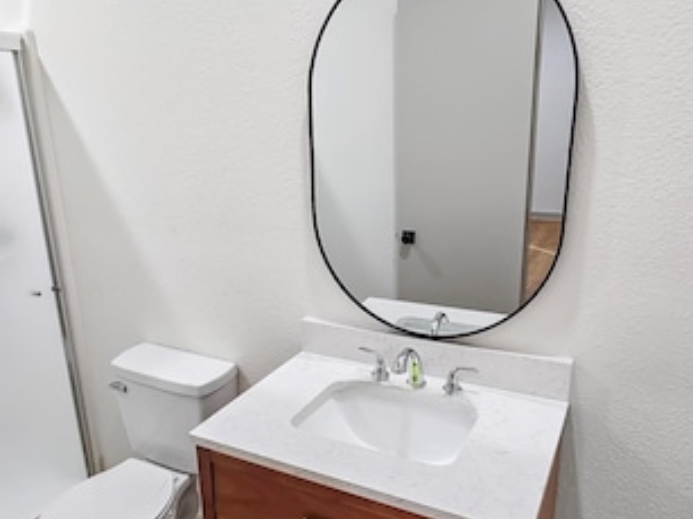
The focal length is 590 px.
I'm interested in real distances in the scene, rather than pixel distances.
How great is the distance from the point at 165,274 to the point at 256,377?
428 mm

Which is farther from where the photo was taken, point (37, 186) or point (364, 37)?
point (37, 186)

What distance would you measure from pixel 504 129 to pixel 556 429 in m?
0.65

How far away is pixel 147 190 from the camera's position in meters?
1.73

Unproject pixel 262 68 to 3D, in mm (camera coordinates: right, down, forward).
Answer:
(-217, -478, 1487)

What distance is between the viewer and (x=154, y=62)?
161 cm

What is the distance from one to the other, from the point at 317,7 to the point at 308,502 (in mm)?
1103

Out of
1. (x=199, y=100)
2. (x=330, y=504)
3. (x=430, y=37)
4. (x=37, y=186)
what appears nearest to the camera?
(x=330, y=504)

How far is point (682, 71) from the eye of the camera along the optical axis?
3.74 feet

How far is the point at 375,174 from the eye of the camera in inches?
57.3

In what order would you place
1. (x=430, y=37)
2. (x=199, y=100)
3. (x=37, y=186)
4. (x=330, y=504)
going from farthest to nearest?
1. (x=37, y=186)
2. (x=199, y=100)
3. (x=430, y=37)
4. (x=330, y=504)

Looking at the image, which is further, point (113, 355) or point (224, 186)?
point (113, 355)

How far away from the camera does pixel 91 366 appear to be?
2.06 meters

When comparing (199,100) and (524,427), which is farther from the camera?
(199,100)

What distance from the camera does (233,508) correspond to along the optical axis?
4.04 feet

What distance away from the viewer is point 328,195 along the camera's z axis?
1499mm

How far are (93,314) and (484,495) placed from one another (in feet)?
4.88

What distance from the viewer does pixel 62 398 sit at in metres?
2.05

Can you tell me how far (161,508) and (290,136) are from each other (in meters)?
1.07

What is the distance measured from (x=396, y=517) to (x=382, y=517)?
0.09 ft

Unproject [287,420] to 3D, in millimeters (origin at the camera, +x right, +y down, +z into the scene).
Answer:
(-136, 362, 1286)

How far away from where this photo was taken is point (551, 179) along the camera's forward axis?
1287 mm

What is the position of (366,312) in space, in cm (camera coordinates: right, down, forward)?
(5, 14, 152)
